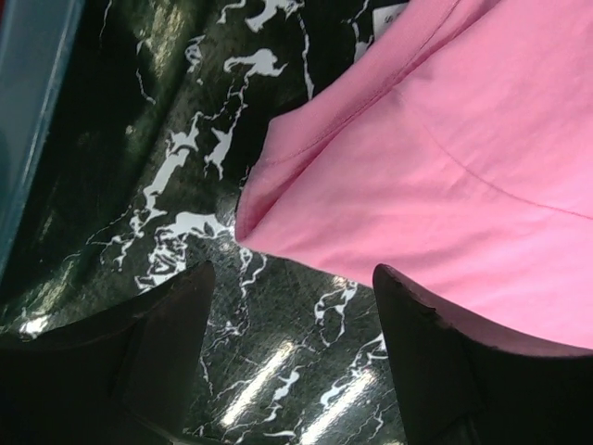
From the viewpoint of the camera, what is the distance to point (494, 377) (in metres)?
0.06

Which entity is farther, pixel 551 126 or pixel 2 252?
pixel 551 126

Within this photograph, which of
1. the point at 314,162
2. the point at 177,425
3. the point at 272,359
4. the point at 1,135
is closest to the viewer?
the point at 1,135

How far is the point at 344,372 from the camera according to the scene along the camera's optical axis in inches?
9.27

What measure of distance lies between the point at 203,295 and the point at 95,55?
0.10 m

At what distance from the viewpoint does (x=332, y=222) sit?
17.3 cm

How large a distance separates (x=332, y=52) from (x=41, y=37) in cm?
10.4

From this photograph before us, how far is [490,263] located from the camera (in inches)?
7.89

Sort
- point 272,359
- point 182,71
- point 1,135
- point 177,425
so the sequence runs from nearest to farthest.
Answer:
point 1,135 < point 177,425 < point 182,71 < point 272,359

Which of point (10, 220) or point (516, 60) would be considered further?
point (516, 60)

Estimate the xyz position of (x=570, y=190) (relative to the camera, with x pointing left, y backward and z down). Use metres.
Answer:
(-0.140, -0.184, -0.018)

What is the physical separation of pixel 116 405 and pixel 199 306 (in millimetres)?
59

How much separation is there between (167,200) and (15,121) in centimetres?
9.2

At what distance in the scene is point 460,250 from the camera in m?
0.19

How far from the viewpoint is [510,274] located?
0.677 ft

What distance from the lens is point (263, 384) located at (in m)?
0.23

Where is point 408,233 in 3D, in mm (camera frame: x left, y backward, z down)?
(-56, -183, 4)

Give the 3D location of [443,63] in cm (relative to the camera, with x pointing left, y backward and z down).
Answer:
(-5.9, -14.5, -6.6)

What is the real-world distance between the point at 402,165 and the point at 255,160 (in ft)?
0.22

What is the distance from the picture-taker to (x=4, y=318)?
7.22 inches

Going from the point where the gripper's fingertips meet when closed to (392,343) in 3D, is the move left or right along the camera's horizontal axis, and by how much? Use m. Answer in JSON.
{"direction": "right", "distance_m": 0.034}

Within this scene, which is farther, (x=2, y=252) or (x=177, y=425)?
(x=177, y=425)

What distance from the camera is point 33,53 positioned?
0.223ft

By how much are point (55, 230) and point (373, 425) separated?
24.7 centimetres

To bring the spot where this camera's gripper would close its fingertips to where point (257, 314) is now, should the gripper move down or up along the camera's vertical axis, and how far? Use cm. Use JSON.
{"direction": "down", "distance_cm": 3.1}

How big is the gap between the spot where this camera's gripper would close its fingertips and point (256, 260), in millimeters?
41

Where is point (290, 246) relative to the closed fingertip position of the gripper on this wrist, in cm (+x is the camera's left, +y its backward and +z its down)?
(0.2, -2.8, -0.9)
